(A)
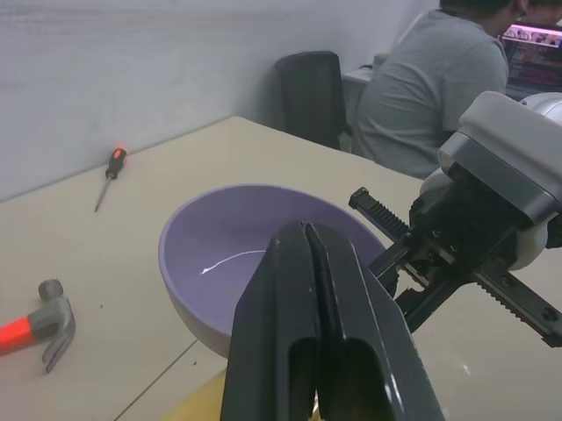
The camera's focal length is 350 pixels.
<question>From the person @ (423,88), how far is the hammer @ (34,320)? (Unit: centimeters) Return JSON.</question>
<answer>{"result_cm": 87.7}</answer>
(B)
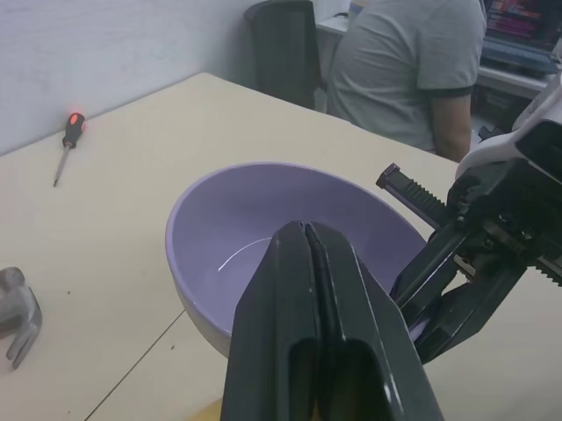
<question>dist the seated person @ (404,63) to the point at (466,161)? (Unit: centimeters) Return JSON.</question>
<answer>{"result_cm": 74.2}</answer>
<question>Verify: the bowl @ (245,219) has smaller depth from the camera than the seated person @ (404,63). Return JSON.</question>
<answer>{"result": true}</answer>
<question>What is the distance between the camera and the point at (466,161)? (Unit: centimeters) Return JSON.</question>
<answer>{"result_cm": 17.3}</answer>
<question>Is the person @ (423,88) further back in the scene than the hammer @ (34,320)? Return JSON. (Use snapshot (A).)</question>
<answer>{"result": true}</answer>
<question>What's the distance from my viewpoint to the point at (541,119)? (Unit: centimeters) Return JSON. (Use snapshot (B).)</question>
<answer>{"result_cm": 12.6}</answer>
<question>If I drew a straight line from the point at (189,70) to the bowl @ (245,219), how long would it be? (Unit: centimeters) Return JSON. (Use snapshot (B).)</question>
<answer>{"result_cm": 66.9}</answer>
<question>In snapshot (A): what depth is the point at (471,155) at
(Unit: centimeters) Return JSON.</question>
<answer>{"result_cm": 12.3}</answer>
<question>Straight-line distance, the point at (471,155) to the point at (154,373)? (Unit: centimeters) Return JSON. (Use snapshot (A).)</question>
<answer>{"result_cm": 30.1}</answer>
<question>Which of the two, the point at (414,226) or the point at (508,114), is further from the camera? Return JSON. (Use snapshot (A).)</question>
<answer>{"result": "point at (414,226)"}</answer>
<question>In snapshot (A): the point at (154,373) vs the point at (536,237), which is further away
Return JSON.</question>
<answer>{"result": "point at (154,373)"}</answer>
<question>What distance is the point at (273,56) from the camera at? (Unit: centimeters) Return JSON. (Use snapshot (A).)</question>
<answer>{"result_cm": 89.8}</answer>
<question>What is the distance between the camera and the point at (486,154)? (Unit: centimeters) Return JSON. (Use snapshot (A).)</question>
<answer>{"result_cm": 12.0}</answer>
